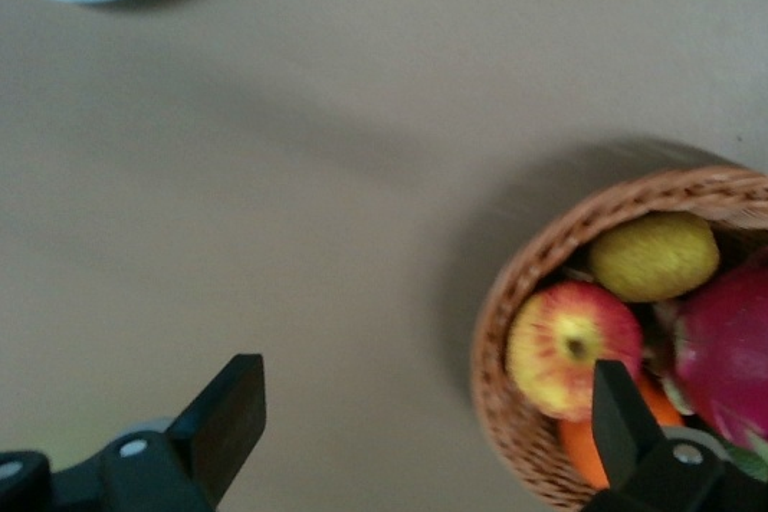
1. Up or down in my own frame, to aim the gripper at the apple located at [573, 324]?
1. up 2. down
2
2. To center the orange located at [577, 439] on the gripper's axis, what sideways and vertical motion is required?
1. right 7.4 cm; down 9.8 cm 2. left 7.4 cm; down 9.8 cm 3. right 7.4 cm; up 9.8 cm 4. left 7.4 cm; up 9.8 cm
1
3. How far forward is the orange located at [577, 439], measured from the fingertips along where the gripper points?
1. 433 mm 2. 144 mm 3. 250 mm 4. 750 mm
2
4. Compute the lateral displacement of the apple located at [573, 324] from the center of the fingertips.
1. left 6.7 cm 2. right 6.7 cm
2
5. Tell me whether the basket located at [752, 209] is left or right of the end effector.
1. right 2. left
1
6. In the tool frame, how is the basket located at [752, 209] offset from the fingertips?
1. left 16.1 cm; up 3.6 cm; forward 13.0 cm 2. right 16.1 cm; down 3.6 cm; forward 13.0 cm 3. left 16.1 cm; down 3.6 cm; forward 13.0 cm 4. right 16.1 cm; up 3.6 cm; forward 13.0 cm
4
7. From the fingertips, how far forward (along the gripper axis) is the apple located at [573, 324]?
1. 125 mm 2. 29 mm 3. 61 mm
1
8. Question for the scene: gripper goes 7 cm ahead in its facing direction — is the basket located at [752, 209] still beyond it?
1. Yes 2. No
1
